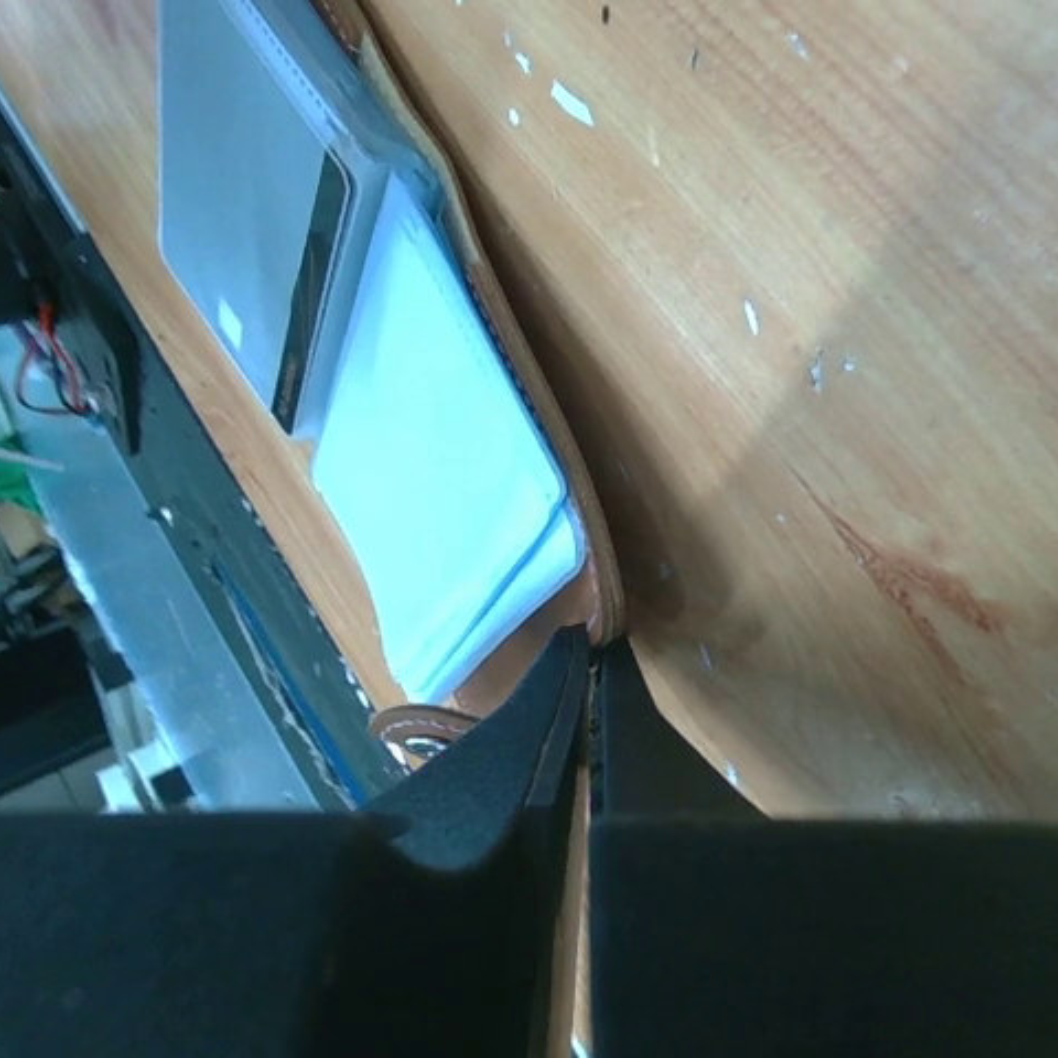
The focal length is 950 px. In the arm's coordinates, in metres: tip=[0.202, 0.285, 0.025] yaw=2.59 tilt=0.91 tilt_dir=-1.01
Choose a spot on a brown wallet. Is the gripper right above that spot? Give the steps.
Brown wallet: at (589, 605)
Where the gripper would land: (635, 627)
Error right in the image: about 0.000 m
Error up in the image: about 0.008 m
Image right, in the arm's axes = (cos(yaw), sin(yaw)) = (cos(2.59), sin(2.59)) = (-0.852, 0.524)
Image up, in the arm's axes = (-sin(yaw), cos(yaw)) = (-0.524, -0.852)
Move = error right * image right + error up * image up = 0.000 * (-0.852, 0.524) + 0.008 * (-0.524, -0.852) = (-0.004, -0.007) m
Goal = tip + move = (0.202, 0.285) + (-0.004, -0.007) = (0.198, 0.278) m
Length of the move = sqrt((-0.004)^2 + (-0.007)^2) = 0.008 m
Lined up (within 0.02 m)? 0.008 < 0.02, so yes
